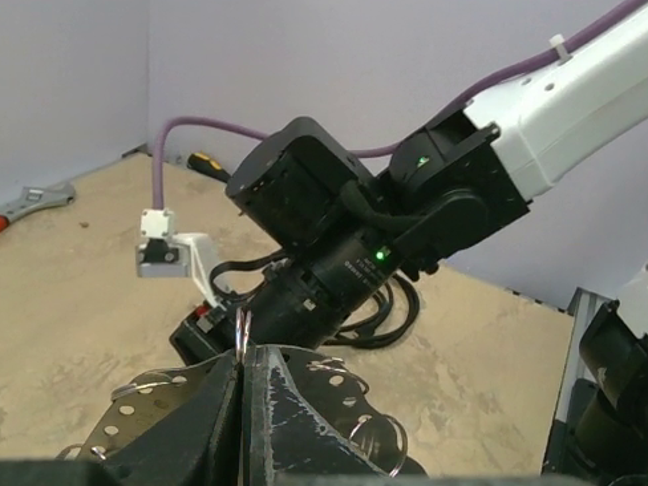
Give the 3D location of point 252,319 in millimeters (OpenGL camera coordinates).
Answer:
(-42, -45, -335)

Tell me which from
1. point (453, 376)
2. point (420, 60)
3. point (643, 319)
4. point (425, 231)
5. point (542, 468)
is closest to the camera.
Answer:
point (425, 231)

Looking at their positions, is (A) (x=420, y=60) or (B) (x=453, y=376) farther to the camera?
(A) (x=420, y=60)

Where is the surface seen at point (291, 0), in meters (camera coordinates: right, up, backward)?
(-0.046, 0.333, -0.792)

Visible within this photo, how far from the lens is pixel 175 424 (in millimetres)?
93

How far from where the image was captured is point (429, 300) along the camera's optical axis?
0.708m

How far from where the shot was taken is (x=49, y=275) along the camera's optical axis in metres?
0.623

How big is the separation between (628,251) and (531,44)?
0.915ft

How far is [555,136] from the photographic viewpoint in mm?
321

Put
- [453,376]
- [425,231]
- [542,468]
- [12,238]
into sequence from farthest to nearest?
[12,238] > [453,376] > [542,468] > [425,231]

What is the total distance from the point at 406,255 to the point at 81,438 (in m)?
0.313

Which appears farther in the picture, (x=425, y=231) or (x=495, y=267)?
(x=495, y=267)

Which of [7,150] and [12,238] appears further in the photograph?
[7,150]

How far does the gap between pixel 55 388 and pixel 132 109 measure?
23.11 inches

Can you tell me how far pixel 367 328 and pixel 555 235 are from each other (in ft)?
0.979

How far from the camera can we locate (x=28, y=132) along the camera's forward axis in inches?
30.46

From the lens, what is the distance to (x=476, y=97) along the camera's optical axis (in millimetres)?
345

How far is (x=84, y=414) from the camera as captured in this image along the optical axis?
0.468m

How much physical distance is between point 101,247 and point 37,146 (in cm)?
22.6

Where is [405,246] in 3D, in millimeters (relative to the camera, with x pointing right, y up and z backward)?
(44, -2, -317)

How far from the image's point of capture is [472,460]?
50.2 cm

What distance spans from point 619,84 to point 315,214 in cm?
17.5

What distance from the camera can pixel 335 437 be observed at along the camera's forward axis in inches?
3.60
